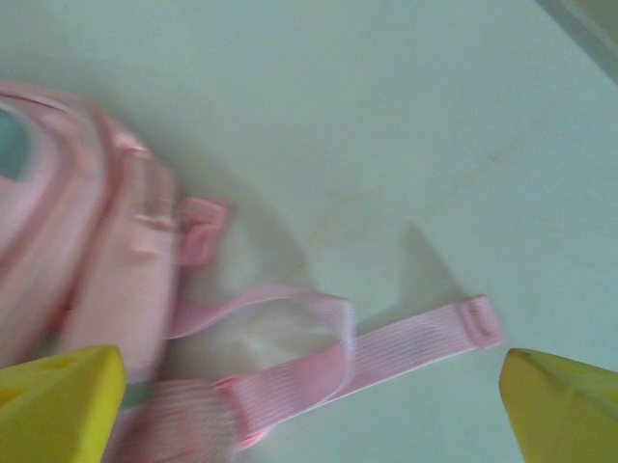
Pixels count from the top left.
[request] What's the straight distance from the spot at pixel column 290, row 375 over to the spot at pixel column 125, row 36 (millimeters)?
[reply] 266 millimetres
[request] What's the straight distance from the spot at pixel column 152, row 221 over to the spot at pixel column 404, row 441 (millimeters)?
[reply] 159 millimetres
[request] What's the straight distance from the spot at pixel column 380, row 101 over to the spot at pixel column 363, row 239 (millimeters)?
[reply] 91 millimetres
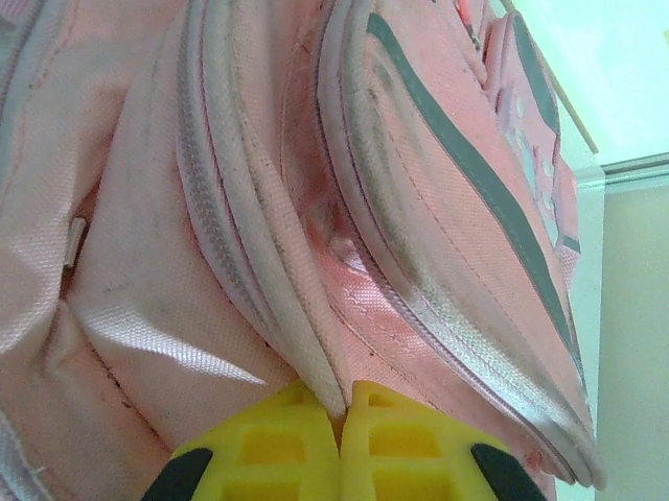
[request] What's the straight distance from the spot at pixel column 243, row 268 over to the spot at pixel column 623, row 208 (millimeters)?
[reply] 794 millimetres
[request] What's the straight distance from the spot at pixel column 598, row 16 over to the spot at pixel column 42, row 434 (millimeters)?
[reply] 614 millimetres
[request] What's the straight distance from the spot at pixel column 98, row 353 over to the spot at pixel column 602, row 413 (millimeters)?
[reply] 709 millimetres
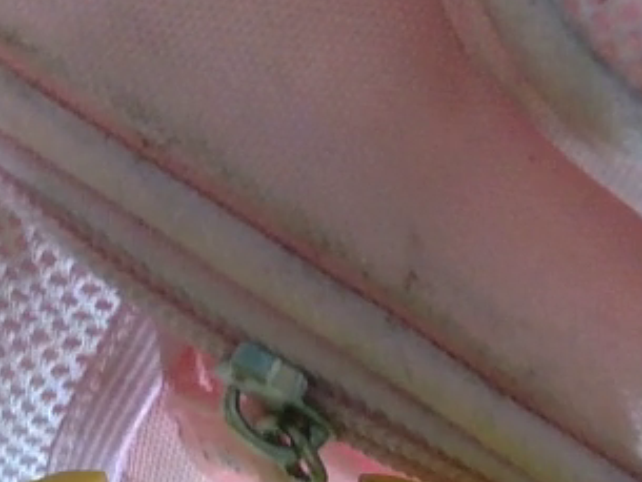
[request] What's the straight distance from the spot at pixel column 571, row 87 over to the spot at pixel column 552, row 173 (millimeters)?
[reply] 10 millimetres
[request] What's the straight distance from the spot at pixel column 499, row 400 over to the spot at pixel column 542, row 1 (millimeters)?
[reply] 39 millimetres
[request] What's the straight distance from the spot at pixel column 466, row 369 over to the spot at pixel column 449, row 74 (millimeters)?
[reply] 30 millimetres
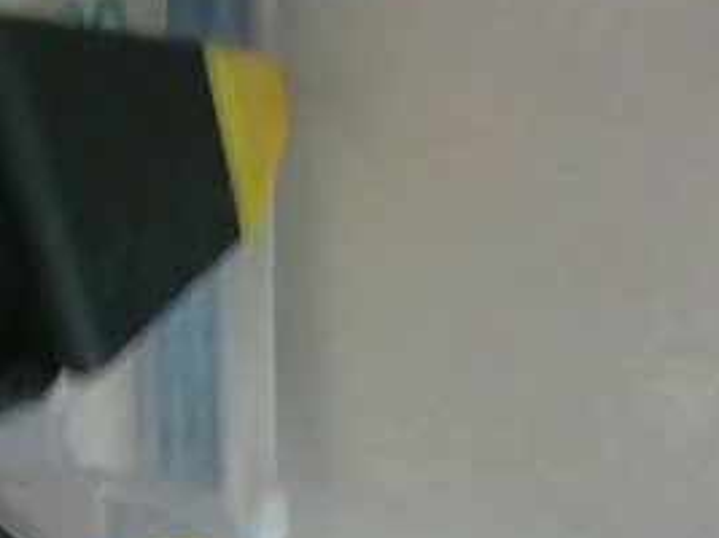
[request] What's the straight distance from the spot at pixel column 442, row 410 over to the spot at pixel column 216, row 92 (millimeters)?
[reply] 80 millimetres
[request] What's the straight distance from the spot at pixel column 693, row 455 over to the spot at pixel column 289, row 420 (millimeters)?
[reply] 108 millimetres
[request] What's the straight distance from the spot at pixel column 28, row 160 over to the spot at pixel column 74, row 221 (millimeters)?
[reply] 12 millimetres
